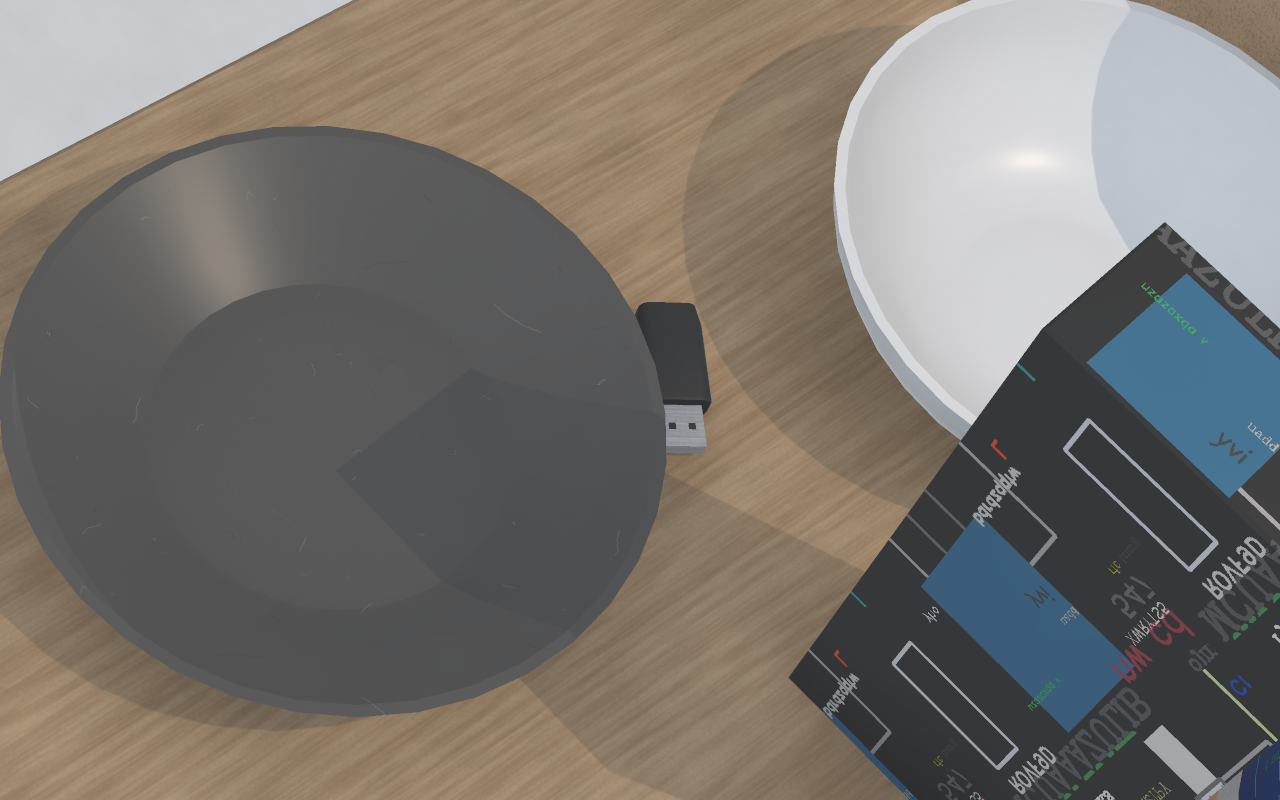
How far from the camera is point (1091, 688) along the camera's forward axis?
22.73 inches

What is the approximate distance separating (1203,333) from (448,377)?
0.22 meters

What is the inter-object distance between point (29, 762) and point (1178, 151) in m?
0.36

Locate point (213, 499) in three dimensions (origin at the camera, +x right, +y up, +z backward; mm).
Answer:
(-103, -24, -650)

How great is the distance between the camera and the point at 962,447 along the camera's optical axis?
22.09 inches

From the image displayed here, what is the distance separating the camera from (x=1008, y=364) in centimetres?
72.6

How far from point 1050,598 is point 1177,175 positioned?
22.6 cm

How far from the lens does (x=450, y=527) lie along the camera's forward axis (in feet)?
2.17

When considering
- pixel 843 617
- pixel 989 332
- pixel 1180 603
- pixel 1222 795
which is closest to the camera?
pixel 1180 603

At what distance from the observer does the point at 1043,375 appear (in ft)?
1.73

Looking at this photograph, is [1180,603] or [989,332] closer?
[1180,603]

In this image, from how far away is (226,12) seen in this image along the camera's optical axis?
1500 mm

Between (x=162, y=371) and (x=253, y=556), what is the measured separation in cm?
5.4

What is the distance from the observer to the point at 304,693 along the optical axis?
24.11 inches

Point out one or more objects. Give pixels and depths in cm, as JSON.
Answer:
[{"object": "plate", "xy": [332, 421], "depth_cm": 66.8}, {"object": "bowl", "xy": [1043, 178], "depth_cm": 75.7}]

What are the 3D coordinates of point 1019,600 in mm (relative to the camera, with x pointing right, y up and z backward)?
(82, -43, -578)

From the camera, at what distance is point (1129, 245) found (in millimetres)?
755

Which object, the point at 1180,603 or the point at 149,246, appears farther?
the point at 149,246
